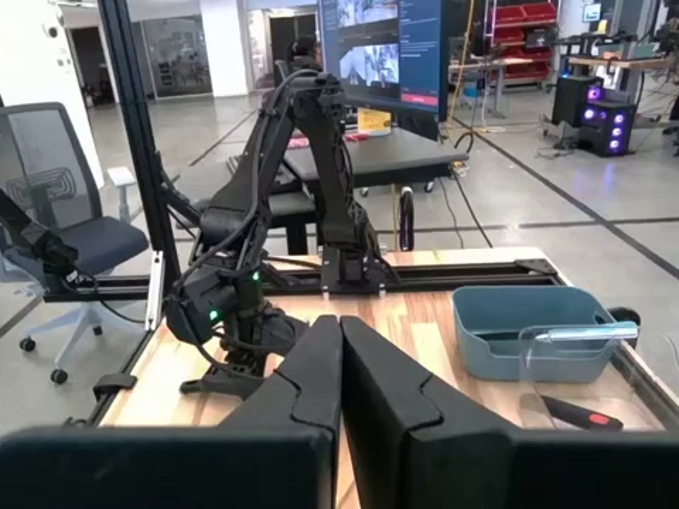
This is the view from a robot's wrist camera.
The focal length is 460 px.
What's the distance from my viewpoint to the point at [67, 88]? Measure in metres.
3.594 m
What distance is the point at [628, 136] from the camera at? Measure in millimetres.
4764 mm
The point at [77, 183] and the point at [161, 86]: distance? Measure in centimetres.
415.8 cm
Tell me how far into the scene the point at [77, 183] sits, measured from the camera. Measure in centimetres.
214.6 cm
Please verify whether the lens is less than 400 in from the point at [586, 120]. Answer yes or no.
Yes
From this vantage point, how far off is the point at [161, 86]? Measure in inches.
226.3 in
